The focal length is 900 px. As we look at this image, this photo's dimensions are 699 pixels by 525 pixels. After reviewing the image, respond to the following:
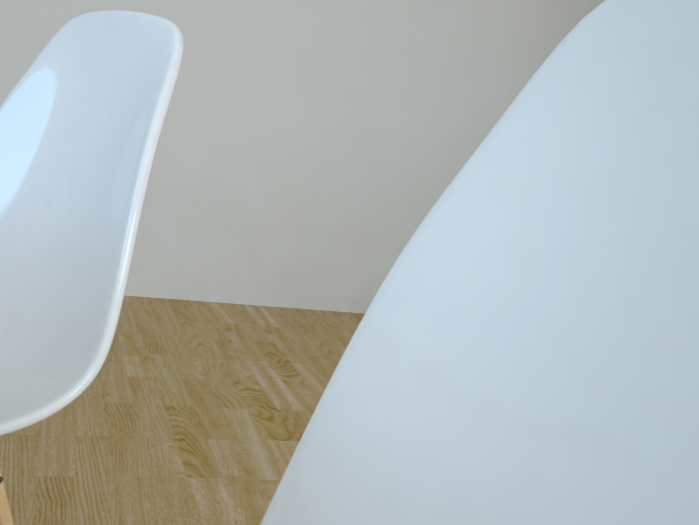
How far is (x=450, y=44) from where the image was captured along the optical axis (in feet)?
12.3

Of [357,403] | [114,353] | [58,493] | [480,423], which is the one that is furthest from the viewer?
[114,353]

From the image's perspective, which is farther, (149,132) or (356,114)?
(356,114)

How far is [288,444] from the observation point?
88.6 inches

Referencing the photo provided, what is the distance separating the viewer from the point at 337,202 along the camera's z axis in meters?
3.73

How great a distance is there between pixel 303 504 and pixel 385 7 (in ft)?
11.0

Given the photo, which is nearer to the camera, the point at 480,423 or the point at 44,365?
the point at 480,423

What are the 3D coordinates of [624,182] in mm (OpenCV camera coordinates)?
(115, -33, 369)

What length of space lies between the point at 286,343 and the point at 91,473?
4.33 feet

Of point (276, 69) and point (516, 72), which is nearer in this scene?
point (276, 69)

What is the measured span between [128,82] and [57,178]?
155 mm

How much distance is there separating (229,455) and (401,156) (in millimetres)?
1944

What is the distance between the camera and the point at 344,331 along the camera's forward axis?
3.49 meters

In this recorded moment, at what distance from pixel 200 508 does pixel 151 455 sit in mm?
270

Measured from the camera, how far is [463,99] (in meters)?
3.82

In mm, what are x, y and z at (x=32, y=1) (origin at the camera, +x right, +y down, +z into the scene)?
(-1149, -946, 3224)

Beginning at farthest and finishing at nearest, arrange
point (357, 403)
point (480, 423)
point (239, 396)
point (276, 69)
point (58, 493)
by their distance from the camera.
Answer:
point (276, 69) → point (239, 396) → point (58, 493) → point (357, 403) → point (480, 423)

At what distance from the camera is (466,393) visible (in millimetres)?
415

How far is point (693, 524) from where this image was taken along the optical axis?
283mm

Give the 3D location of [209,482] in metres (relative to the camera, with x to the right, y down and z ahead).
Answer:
(-0.30, 0.47, 1.96)

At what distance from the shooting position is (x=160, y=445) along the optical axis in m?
2.13

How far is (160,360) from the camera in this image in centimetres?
278

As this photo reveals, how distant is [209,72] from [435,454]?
321 centimetres
